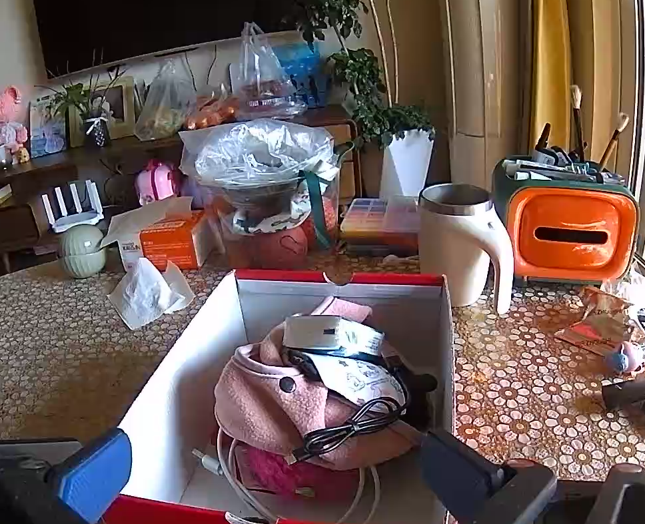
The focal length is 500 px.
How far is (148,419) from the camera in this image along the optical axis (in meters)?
0.28

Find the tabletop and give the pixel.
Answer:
(28, 351)

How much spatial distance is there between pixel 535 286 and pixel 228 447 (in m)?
0.38

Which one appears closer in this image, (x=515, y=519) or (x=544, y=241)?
(x=515, y=519)

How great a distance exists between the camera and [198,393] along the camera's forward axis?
34.2 centimetres

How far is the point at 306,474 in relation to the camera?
292mm

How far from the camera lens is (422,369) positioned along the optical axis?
1.352 feet

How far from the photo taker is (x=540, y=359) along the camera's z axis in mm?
398

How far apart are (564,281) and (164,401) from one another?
42.8 centimetres

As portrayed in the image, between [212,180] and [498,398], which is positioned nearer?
[498,398]

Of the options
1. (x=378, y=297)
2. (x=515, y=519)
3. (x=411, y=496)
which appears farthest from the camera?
(x=378, y=297)

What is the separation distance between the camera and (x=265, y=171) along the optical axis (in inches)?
20.16

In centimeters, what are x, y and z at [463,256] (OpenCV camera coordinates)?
(14.3, -0.8, 48.6)

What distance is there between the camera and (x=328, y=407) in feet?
0.96

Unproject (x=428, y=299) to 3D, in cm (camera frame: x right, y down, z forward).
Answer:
(8.7, 3.0, 39.8)

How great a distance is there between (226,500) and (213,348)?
0.12 metres

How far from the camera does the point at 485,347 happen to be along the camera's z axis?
1.417 feet

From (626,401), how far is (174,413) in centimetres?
33.8
